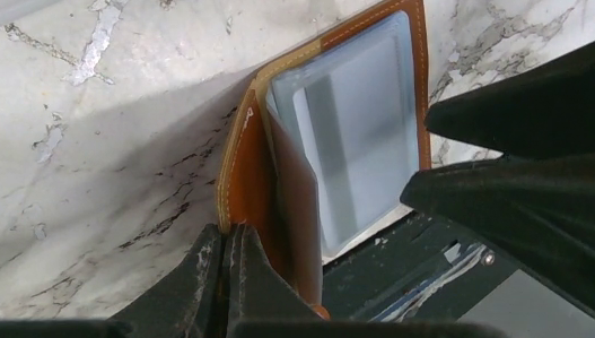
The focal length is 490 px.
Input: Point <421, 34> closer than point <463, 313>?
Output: yes
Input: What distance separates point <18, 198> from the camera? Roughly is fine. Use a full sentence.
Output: The camera is separated from point <18, 198> by 6 in.
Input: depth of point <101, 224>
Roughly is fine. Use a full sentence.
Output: From where the picture was taken, point <101, 224> is about 7 in away.
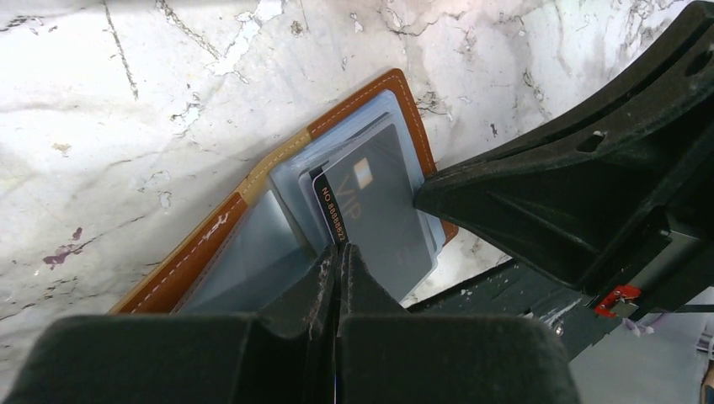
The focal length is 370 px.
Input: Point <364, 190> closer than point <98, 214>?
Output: no
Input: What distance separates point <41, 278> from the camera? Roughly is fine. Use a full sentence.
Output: The camera is separated from point <41, 278> by 5 in.
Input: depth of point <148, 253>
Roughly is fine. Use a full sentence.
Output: From where the picture was taken, point <148, 253> is about 5 in away.
